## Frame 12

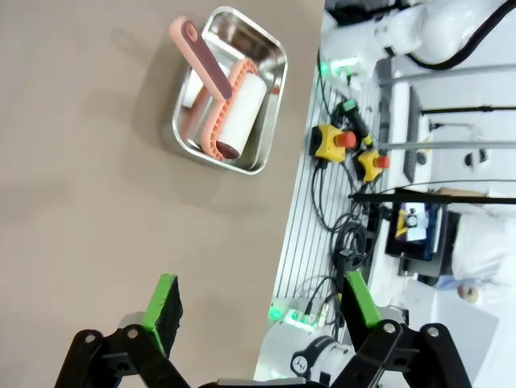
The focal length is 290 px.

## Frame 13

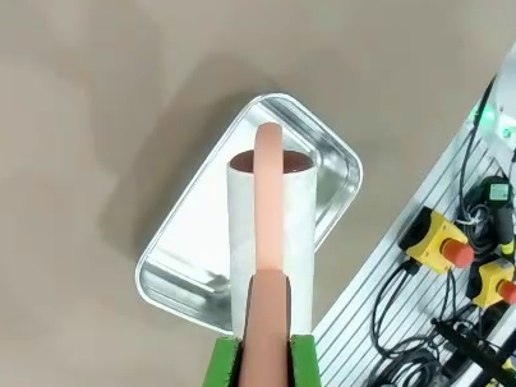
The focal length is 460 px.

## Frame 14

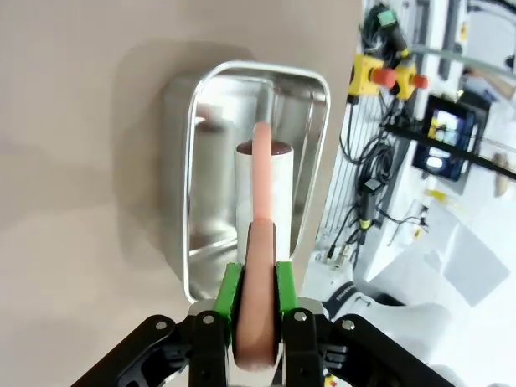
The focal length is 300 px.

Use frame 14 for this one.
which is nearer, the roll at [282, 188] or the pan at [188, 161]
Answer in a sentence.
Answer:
Pretty sure it's the pan.
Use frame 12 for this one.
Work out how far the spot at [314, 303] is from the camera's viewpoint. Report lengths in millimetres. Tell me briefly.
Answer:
About 694 mm.
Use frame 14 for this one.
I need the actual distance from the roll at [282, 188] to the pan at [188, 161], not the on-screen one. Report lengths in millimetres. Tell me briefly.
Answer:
Best guess: 69 mm.
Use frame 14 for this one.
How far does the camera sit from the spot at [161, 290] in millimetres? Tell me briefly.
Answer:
Estimated at 272 mm.
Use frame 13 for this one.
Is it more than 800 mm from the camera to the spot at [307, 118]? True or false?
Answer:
false
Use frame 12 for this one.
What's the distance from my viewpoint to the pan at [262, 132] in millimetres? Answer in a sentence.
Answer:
It's about 359 mm away.
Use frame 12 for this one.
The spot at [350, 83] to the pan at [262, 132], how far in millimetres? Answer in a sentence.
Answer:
It's about 571 mm.
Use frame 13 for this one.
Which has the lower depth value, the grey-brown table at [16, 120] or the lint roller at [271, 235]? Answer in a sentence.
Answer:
The lint roller is closest.
